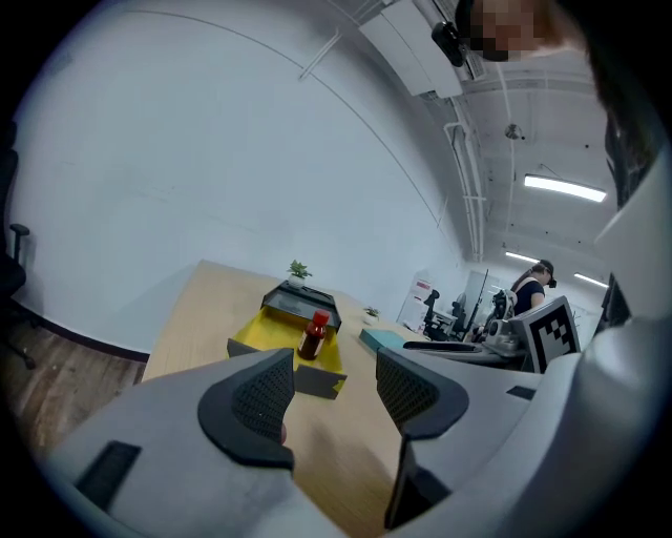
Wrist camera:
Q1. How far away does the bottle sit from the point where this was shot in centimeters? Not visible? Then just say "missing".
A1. 30.4 centimetres.

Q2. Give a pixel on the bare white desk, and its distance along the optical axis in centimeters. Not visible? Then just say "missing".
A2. missing

